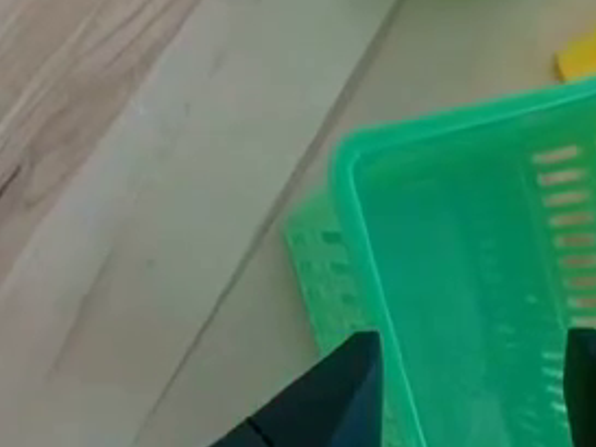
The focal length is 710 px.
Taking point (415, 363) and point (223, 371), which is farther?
point (415, 363)

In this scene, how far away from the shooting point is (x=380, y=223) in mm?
203

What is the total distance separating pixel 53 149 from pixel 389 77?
0.311 ft

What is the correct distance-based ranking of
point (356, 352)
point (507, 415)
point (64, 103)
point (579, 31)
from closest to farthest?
point (356, 352), point (64, 103), point (507, 415), point (579, 31)

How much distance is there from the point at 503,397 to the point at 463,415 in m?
0.017

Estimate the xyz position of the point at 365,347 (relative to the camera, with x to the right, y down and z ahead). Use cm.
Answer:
(1.0, 1.7, 9.8)

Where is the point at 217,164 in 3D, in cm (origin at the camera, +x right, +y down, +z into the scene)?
(-2.0, -1.5, 18.5)

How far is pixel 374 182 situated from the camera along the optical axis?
20.0 centimetres

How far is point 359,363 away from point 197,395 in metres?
0.096

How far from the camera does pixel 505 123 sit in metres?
0.162

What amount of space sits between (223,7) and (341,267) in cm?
7.9

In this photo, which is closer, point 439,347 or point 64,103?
point 64,103

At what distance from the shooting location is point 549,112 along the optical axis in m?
0.170

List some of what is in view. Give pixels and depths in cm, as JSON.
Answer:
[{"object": "green basket", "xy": [555, 280], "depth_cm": 22.7}]

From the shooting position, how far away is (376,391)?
9.1cm

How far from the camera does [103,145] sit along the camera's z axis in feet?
0.571

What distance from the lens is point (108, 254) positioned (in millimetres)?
173

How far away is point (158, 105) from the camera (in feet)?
0.591
